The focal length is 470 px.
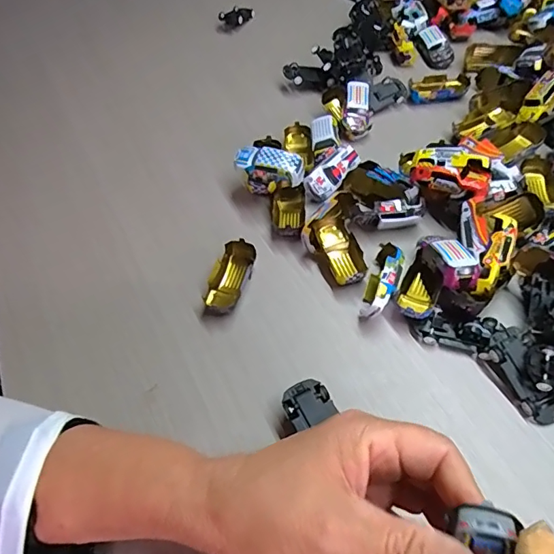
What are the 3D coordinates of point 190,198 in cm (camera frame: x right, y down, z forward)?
(-31.2, -28.5, 172.0)

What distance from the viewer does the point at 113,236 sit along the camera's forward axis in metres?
1.670

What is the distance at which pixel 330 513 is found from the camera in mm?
193

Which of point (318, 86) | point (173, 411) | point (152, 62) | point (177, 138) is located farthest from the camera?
point (177, 138)

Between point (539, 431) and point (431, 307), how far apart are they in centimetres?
10.6

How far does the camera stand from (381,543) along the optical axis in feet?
0.614

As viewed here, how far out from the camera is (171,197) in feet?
5.353

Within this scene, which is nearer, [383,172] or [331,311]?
[331,311]

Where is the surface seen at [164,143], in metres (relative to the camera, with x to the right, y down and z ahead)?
(-0.349, -0.414, 1.469)

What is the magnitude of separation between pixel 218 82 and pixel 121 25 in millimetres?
341

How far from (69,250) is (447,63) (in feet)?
4.778

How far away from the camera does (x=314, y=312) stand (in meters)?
0.376

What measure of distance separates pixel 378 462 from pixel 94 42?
3.924 feet

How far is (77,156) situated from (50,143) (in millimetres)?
88

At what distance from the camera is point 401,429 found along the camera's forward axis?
21.8 centimetres

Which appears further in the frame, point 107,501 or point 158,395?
point 158,395

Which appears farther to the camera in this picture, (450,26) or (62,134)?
(62,134)

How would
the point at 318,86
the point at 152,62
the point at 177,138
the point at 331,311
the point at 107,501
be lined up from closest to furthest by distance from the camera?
the point at 107,501, the point at 331,311, the point at 318,86, the point at 152,62, the point at 177,138

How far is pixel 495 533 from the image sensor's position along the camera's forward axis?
0.183 meters

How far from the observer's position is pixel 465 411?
1.045 feet

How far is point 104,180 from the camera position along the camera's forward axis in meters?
1.496

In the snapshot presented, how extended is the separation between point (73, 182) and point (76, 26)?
558 millimetres

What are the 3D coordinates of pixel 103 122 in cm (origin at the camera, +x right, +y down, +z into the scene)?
(-49.0, -43.4, 133.6)
